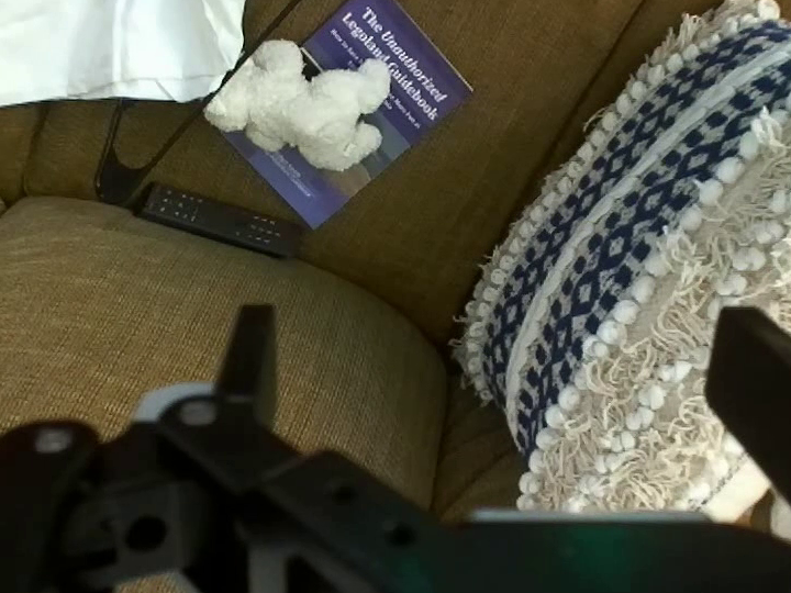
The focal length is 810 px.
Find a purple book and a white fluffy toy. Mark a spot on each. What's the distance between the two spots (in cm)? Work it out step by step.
Purple book: at (414, 63), depth ≈ 83.0 cm
White fluffy toy: at (316, 112), depth ≈ 79.3 cm
Gap across the image ≈ 11.5 cm
Depth gap = 83.0 − 79.3 = 3.7 cm
Total distance = √(gap across the image² + depth gap²) = √(11.5² + 3.7²) = 12.1 cm
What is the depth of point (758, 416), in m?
0.142
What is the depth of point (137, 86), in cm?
85.9
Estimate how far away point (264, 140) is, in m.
0.856
